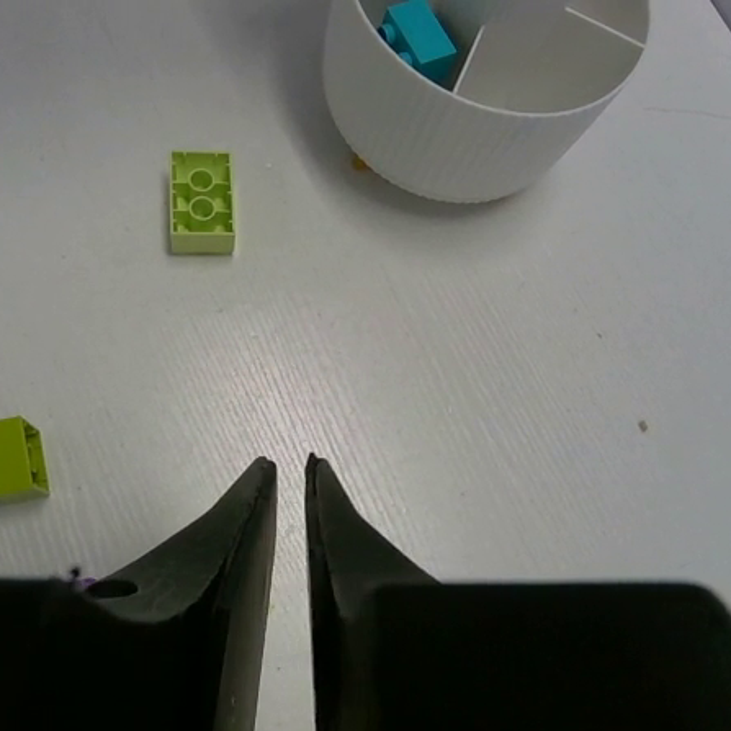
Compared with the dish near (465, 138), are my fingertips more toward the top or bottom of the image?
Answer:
bottom
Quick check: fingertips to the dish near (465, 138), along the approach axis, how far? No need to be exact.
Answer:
~0.19m
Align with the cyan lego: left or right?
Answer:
right
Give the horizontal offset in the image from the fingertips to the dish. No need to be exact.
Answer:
0.07m right
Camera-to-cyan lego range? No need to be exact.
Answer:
~0.28m
